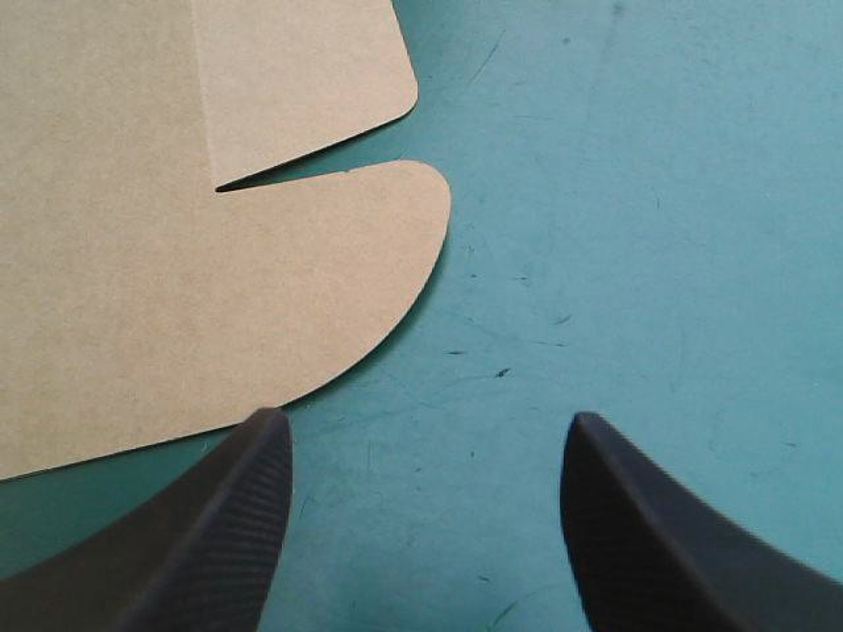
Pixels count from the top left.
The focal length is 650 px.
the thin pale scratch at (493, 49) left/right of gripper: right
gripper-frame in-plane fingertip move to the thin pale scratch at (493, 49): right by 3 centimeters; up by 7 centimeters
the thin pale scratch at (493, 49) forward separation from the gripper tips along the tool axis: 24 centimeters
